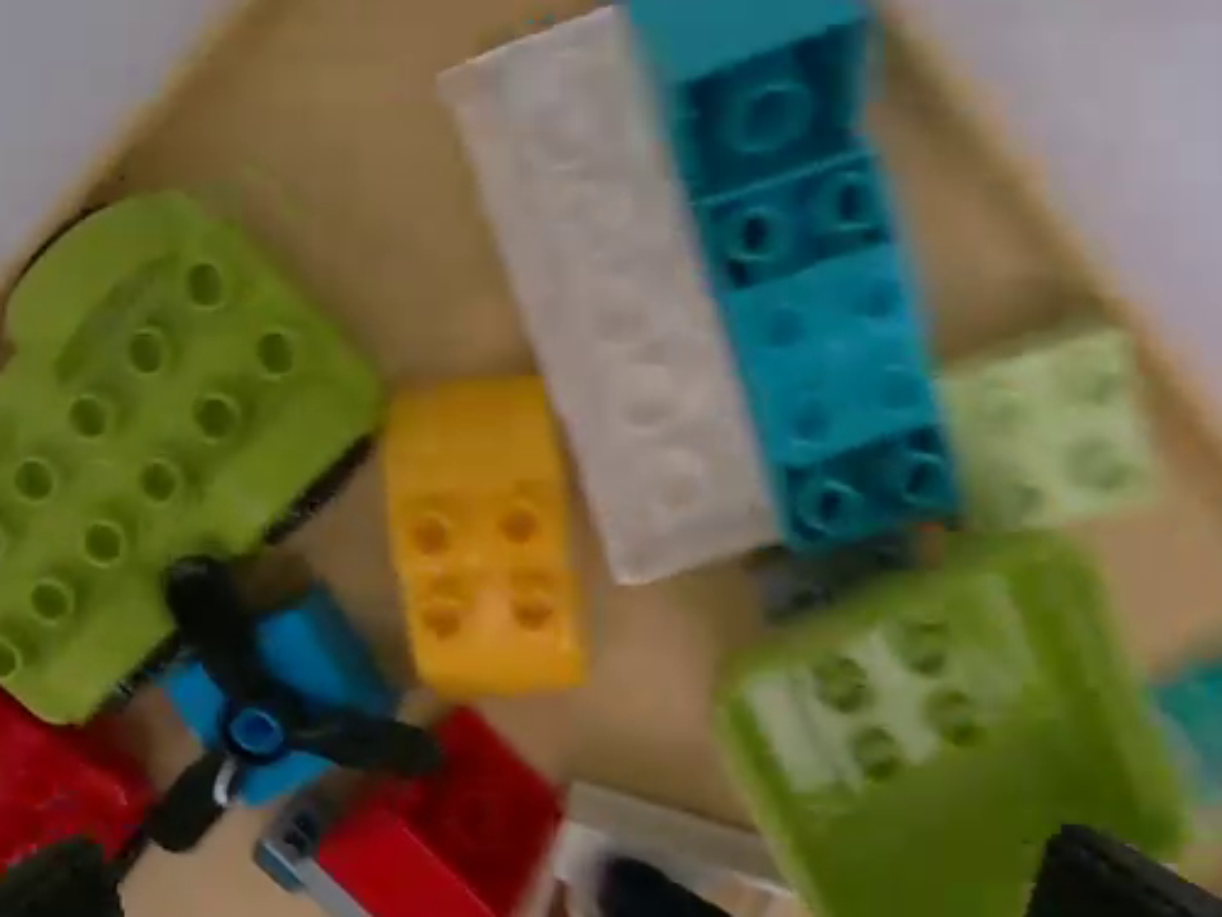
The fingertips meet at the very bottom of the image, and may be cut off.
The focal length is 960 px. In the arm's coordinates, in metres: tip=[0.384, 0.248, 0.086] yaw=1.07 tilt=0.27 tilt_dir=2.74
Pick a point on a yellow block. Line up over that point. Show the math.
Yellow block: pixel (481, 535)
Where the gripper would land: (591, 633)
Gap right in the picture: about -0.020 m
Gap up in the picture: about 0.020 m
Picture right, in the arm's axes = (cos(yaw), sin(yaw)) = (cos(1.07), sin(1.07)) = (0.480, 0.877)
Picture up, in the arm's axes = (-sin(yaw), cos(yaw)) = (-0.877, 0.480)
Move = gap right * picture right + gap up * picture up = -0.020 * (0.480, 0.877) + 0.020 * (-0.877, 0.480) = (-0.027, -0.008) m
Goal = tip + move = (0.384, 0.248) + (-0.027, -0.008) = (0.357, 0.240) m
Distance to move = sqrt((-0.027)^2 + (-0.008)^2) = 0.028 m
Lined up already (within 0.02 m)? 0.028 >= 0.02, so no
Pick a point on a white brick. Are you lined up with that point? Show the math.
White brick: pixel (615, 289)
Where the gripper would land: (591, 633)
Gap right in the picture: about 0.005 m
Gap up in the picture: about 0.064 m
Picture right, in the arm's axes = (cos(yaw), sin(yaw)) = (cos(1.07), sin(1.07)) = (0.480, 0.877)
Picture up, in the arm's axes = (-sin(yaw), cos(yaw)) = (-0.877, 0.480)
Move = gap right * picture right + gap up * picture up = 0.005 * (0.480, 0.877) + 0.064 * (-0.877, 0.480) = (-0.054, 0.035) m
Goal = tip + move = (0.384, 0.248) + (-0.054, 0.035) = (0.330, 0.283) m
Distance to move = sqrt((-0.054)^2 + 0.035^2) = 0.064 m
Lined up (within 0.02 m)? 0.064 >= 0.02, so no
